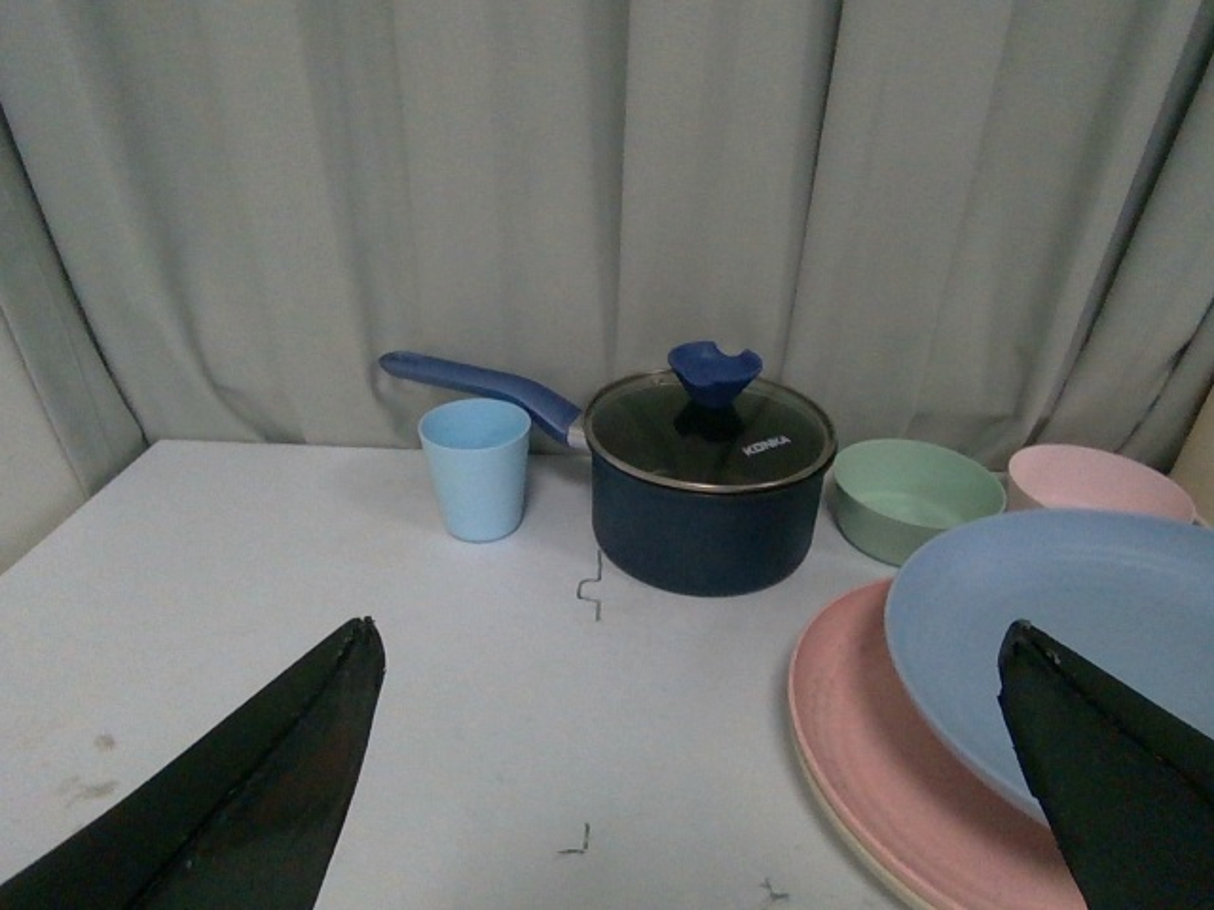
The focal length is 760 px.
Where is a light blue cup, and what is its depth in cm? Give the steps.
Position in the image: (465, 473)
Opposite edges: (474, 399), (474, 541)
Span in the image = 541 − 399 = 142 px
Actual span ≈ 10.3 cm
Depth = focal length × actual span / span in the image = 760 × 10.3 / 142 = 55.1 cm
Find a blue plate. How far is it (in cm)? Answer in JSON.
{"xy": [1114, 582], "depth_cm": 43.6}
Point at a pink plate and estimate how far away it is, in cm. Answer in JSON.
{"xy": [907, 806], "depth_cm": 35.7}
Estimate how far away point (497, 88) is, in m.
0.473
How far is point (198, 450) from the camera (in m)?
0.653
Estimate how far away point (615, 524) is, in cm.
50.8
